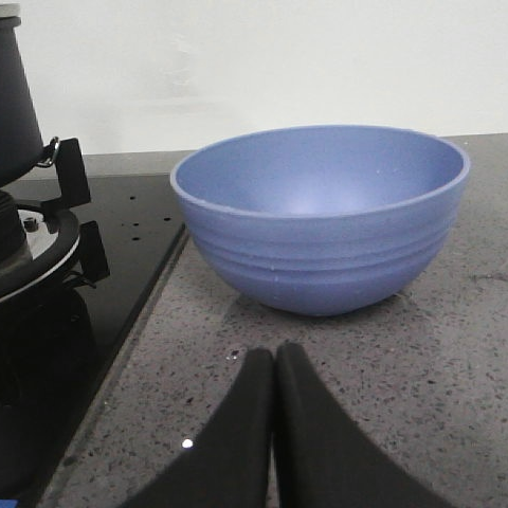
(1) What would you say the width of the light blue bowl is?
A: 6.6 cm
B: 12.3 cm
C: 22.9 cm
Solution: B
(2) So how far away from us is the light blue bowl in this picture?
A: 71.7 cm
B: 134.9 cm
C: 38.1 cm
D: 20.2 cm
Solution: D
